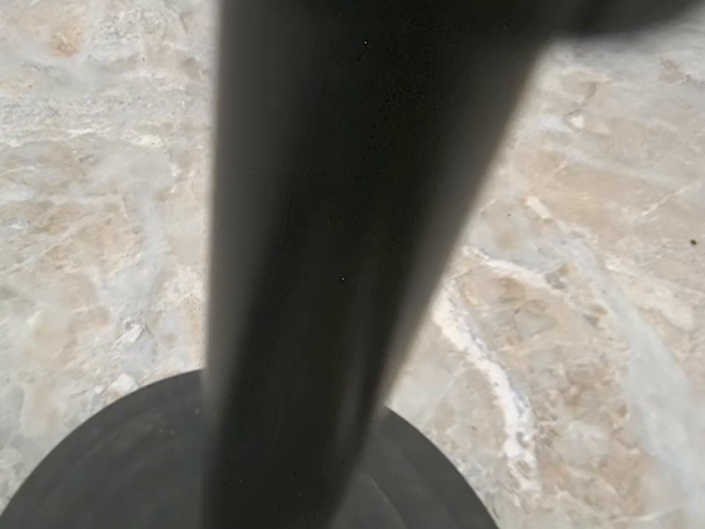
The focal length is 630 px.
What's the distance to point (672, 490) from the camera position? (in cm) Digits only.
15.8
From where the camera sits, does point (176, 267) lie nearer than point (122, 525)?
No
Distance from point (481, 444) to point (684, 281)? (in cm) Digits only.
8.6
Using depth, how far is point (634, 191) from point (176, 267)? (in cm) Digits only.
15.3
Tell me if point (684, 281) is nearer to the camera than 50 cm.
Yes
